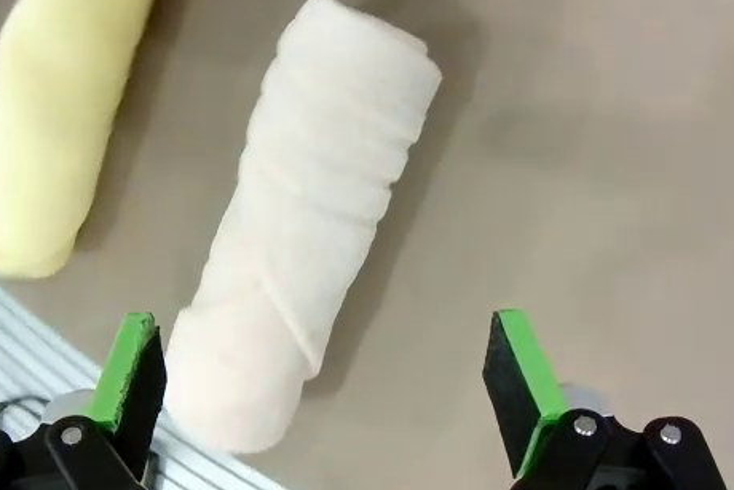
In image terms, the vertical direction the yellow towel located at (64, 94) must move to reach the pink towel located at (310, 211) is down.
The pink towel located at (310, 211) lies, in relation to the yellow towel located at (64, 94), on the right side of it in the image.
